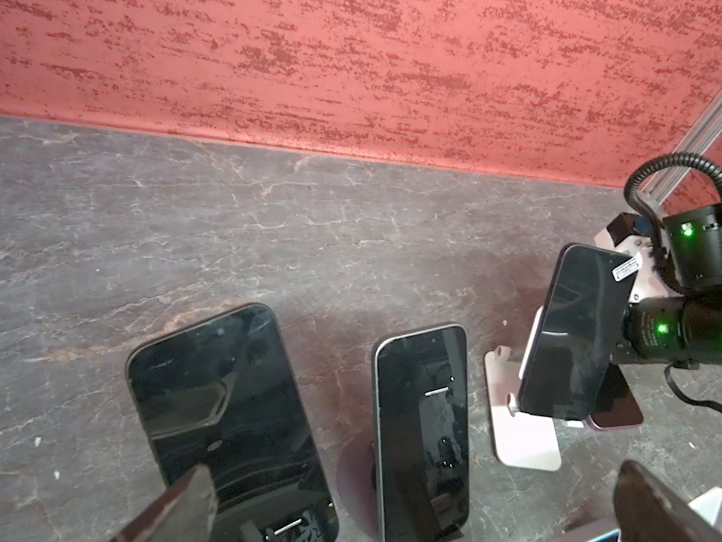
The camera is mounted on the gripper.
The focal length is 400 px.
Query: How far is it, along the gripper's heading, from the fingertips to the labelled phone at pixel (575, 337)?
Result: 8.5 inches
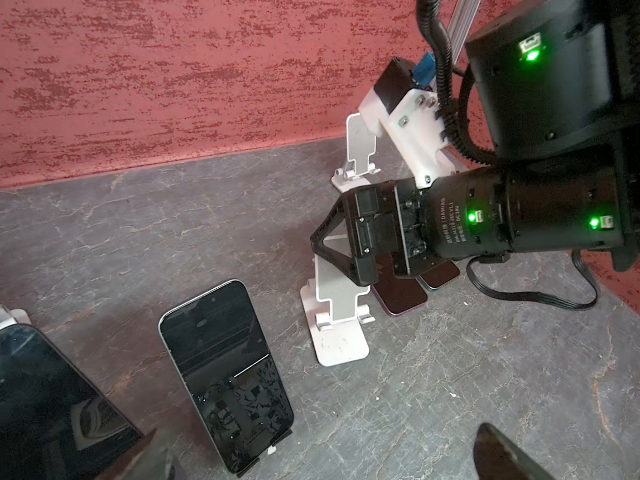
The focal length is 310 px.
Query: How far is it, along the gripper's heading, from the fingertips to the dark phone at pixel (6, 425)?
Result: 2.1 inches
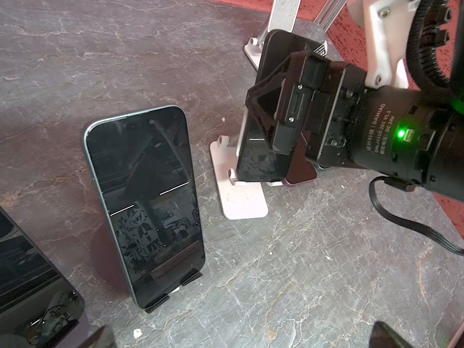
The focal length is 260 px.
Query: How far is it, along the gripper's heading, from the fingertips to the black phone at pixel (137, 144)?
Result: 3.9 inches
